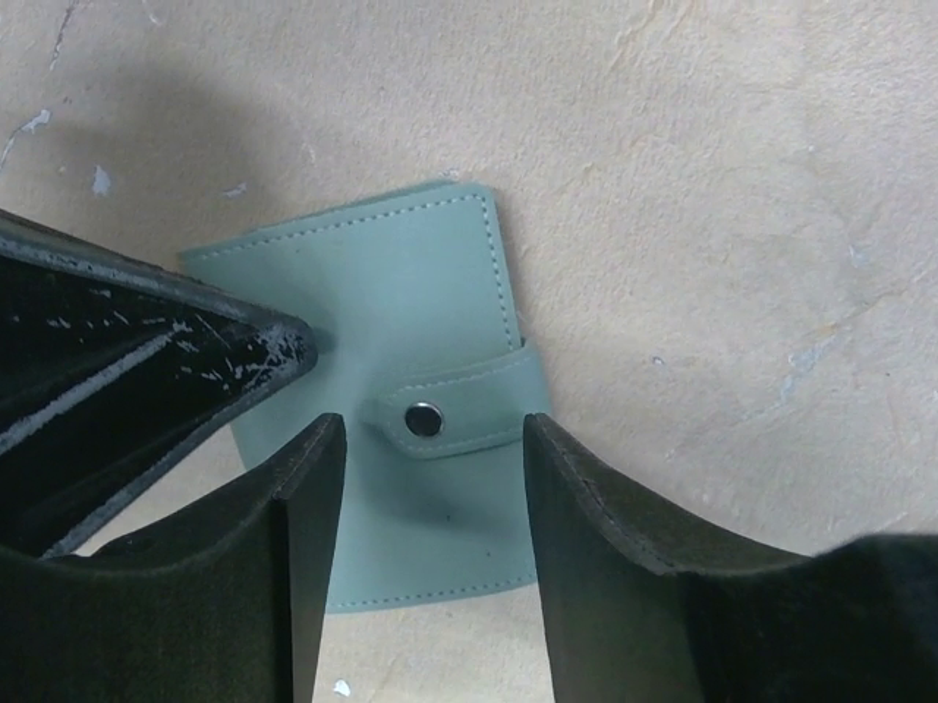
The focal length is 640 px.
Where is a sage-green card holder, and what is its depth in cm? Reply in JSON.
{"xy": [383, 267], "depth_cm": 15.8}
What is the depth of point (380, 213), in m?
0.16
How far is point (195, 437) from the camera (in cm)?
13.1
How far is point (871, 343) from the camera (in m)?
0.16
